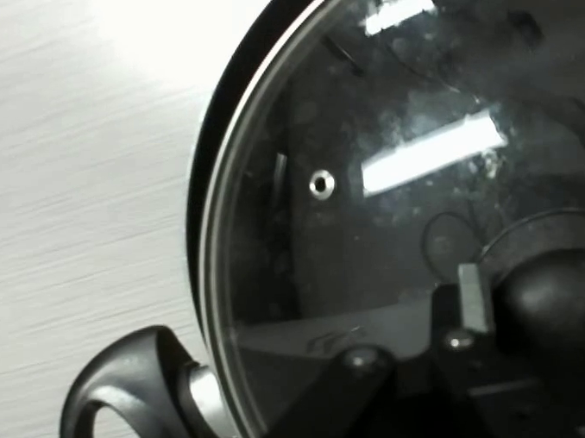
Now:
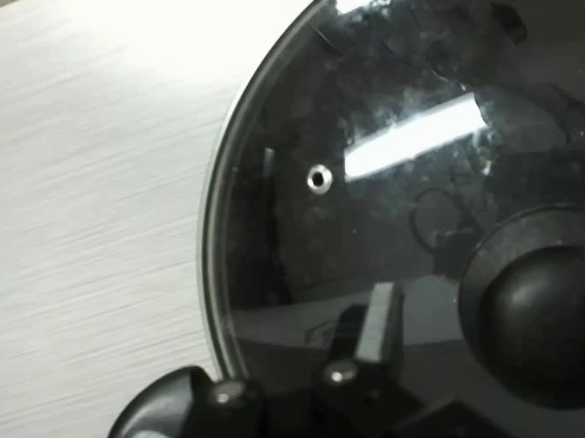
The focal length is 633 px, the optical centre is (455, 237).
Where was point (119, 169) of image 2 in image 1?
[83, 137]
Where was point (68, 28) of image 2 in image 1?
out of view
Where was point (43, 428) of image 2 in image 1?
[0, 399]
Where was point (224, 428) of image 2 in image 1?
on the gripper
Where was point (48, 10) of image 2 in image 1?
out of view
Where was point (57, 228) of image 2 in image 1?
[21, 196]
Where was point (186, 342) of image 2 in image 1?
[144, 314]
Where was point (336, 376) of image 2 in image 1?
on the gripper
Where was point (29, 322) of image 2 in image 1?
out of view
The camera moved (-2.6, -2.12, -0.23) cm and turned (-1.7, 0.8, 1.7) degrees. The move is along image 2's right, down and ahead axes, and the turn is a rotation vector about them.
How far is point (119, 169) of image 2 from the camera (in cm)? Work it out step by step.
In image 1: (83, 137)
Lens distortion: small
With the camera's turn undone = (83, 137) rotated by (1.7, -0.8, -1.7) degrees = (66, 128)
Parallax in x = 66 - 119 = -53 px
Pixels from centre = 66 - 455 = -389 px
Depth = (focal length × move right - pixels from centre × move ahead) / parallax = (633 × (-2.6) - (-389) × (-0.23)) / (-53) = (-1645.8 - 89.47) / (-53) = -1735.27 / (-53) = 32.7 cm
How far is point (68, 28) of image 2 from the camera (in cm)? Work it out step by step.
In image 1: out of view, so can't triangulate
Estimated depth ≈ 32.1 cm
